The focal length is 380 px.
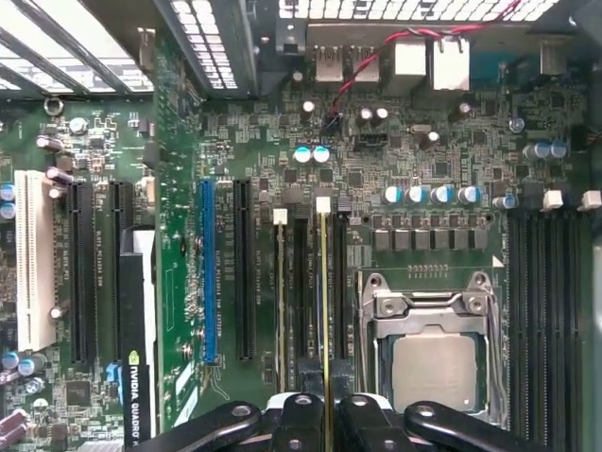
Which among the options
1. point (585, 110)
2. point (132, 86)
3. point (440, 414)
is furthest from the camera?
point (585, 110)

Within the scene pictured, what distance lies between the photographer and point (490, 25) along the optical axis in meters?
0.16

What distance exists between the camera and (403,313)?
194 mm

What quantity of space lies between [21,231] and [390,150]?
0.18 metres

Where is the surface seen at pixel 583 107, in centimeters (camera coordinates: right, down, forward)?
(15.3, -6.4, 20.2)

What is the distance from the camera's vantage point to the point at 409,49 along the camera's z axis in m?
0.17

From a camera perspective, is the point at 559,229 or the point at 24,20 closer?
the point at 24,20

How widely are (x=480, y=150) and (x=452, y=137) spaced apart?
0.02 metres

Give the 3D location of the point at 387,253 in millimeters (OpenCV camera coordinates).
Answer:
(45, 15, 196)

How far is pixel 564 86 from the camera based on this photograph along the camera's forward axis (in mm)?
202

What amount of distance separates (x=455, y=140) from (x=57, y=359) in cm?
23.6

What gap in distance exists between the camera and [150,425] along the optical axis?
0.12 m

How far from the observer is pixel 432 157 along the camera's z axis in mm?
198

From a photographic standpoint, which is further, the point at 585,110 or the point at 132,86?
the point at 585,110

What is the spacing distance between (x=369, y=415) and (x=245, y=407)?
0.118 ft

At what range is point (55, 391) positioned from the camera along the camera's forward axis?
0.19m

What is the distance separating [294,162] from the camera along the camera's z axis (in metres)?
0.20

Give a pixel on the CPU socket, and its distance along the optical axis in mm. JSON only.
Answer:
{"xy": [434, 354], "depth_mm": 190}
